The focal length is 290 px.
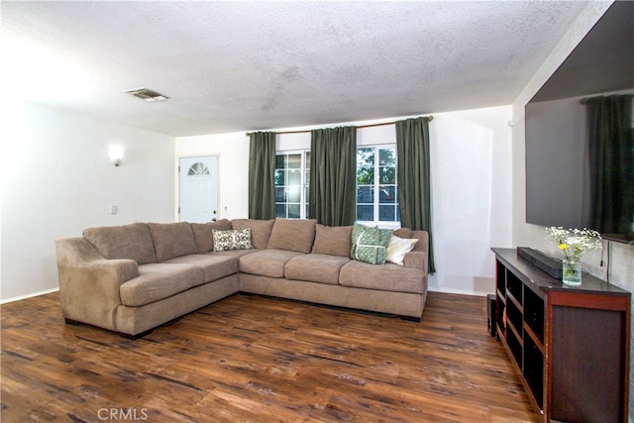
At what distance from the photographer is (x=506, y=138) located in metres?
3.69

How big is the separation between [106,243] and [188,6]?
2.43 meters

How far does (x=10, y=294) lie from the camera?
351 cm

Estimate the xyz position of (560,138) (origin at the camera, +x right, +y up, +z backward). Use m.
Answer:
(1.62, 0.49, -1.93)

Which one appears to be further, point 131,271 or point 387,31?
point 131,271

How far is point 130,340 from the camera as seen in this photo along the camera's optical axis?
8.30ft

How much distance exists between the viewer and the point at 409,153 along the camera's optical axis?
397 cm

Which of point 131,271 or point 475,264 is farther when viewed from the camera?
point 475,264

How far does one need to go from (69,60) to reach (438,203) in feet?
14.0

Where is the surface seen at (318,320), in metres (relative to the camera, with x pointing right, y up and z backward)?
(0.02, -1.14, -3.01)

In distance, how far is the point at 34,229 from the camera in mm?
3707

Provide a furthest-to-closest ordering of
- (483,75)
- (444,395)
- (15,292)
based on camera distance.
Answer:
(15,292), (483,75), (444,395)

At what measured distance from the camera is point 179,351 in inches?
92.2

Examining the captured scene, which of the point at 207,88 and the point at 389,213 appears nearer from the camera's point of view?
the point at 207,88

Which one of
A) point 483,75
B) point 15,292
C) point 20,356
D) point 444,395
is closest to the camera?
point 444,395

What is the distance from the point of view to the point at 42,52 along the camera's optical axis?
2.38 metres

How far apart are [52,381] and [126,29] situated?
2.46m

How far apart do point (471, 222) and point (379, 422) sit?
9.87ft

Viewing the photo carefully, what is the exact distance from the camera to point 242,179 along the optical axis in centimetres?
527

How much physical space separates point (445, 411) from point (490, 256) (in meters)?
2.66

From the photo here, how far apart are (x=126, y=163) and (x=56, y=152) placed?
946 mm

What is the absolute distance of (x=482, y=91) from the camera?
319 centimetres

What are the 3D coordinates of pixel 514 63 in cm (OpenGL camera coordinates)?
(174, 130, -255)
